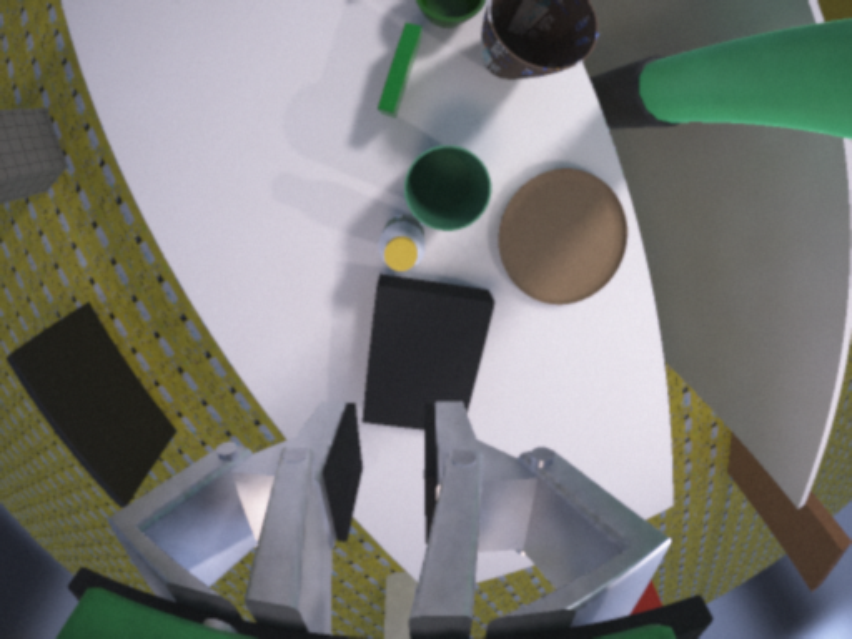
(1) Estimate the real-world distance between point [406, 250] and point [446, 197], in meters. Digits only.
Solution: 0.116
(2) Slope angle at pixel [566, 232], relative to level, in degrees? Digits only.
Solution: 0
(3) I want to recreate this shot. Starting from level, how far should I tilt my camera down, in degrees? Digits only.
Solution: 67
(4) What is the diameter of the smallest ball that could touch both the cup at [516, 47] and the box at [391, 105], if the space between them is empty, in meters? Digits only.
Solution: 0.056
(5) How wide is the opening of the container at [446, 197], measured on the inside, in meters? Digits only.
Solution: 0.071
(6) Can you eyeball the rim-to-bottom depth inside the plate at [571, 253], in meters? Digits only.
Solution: 0.009
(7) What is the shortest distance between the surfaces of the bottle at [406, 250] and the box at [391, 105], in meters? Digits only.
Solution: 0.107
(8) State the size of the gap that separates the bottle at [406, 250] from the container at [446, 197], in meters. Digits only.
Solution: 0.012
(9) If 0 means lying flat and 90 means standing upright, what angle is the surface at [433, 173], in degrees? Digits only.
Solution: 0
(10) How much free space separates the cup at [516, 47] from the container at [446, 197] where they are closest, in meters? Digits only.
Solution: 0.083
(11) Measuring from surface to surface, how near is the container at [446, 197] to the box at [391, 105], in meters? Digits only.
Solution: 0.049
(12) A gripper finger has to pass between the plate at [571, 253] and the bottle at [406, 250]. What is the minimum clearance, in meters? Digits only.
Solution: 0.084
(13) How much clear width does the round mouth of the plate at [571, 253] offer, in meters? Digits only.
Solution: 0.163
